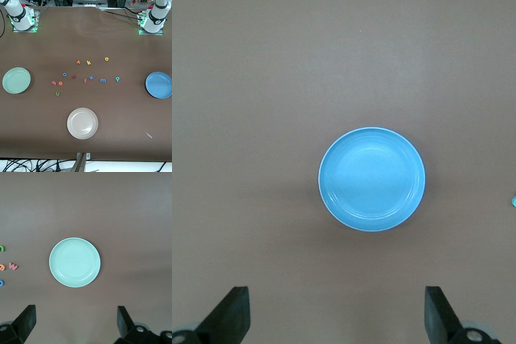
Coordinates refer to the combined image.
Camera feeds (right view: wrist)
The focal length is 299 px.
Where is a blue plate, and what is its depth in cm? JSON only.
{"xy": [371, 179], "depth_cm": 56.6}
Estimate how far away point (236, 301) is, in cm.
13.6
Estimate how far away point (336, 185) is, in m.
0.566
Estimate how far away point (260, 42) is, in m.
0.529
